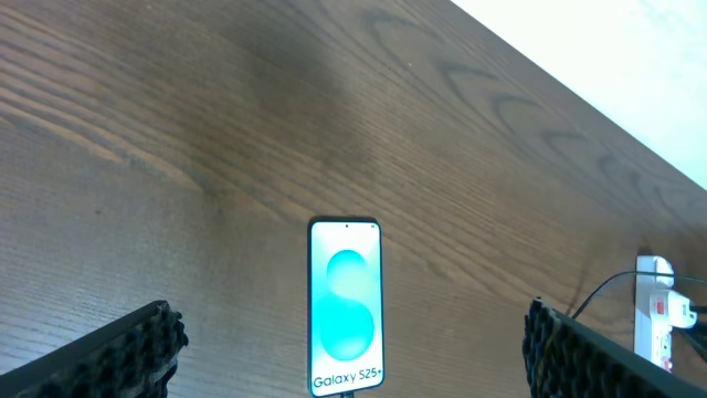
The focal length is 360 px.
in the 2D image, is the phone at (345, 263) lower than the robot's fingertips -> Nope
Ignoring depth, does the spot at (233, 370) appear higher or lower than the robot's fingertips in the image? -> Lower
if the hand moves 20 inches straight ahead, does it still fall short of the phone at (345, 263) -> Nope
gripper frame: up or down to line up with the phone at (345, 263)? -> Down
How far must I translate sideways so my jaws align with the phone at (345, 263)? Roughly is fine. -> Left by 0.01 metres
